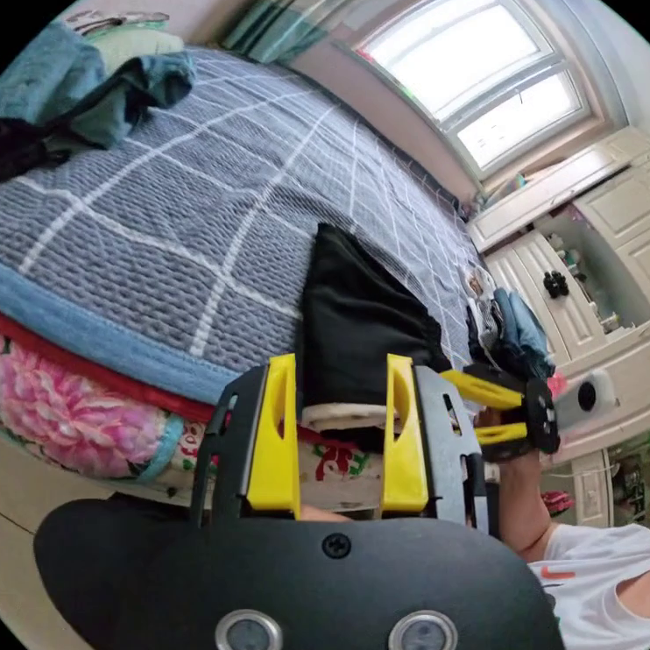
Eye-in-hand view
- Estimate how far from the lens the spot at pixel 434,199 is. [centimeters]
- 195.4 cm
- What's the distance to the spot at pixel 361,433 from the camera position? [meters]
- 0.284 m
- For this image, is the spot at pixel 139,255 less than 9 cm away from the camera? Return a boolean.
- False
